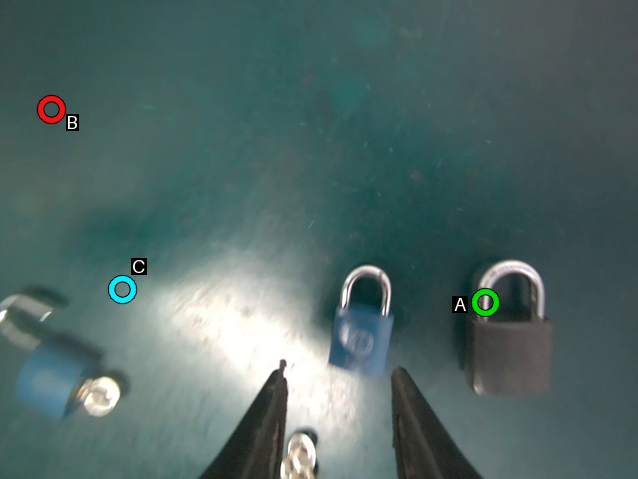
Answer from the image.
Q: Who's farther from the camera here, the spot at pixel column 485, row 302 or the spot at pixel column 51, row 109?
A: the spot at pixel column 51, row 109
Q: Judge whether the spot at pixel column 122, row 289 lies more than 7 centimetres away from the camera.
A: yes
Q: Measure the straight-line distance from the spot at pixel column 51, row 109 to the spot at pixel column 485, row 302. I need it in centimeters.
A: 20.5 centimetres
